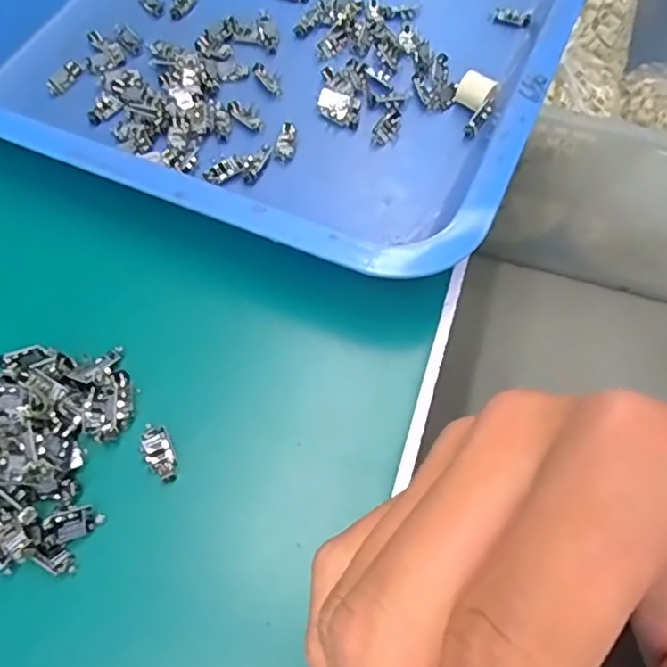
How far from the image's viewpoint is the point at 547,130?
91.8cm

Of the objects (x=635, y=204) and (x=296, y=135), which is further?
(x=635, y=204)

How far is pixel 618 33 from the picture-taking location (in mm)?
1053

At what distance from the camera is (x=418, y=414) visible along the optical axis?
28.6 centimetres

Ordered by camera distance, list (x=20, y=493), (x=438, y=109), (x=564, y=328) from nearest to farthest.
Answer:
(x=20, y=493), (x=438, y=109), (x=564, y=328)

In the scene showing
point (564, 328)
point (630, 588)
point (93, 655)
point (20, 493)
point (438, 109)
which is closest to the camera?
point (630, 588)

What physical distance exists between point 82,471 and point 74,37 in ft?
0.939

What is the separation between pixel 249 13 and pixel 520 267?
2.941 ft

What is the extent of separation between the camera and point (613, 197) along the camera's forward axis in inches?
40.34

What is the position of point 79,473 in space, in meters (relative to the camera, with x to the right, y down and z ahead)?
(-0.110, 0.060, 0.269)

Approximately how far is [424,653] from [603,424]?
0.048 meters

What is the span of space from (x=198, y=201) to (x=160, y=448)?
11.6 cm

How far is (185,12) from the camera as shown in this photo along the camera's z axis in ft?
1.335

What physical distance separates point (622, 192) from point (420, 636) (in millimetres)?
1050

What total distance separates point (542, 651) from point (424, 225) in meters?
0.265

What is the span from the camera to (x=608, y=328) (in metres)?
1.172

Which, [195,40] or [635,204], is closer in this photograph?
[195,40]

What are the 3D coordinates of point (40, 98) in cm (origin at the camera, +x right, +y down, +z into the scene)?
(-17.6, -14.1, 37.3)

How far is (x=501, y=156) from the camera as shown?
1.009ft

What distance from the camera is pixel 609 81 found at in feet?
3.180

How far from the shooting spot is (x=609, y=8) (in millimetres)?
1021

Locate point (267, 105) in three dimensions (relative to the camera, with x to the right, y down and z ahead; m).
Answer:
(-0.039, -0.134, 0.365)

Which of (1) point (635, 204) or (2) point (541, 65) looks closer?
(2) point (541, 65)
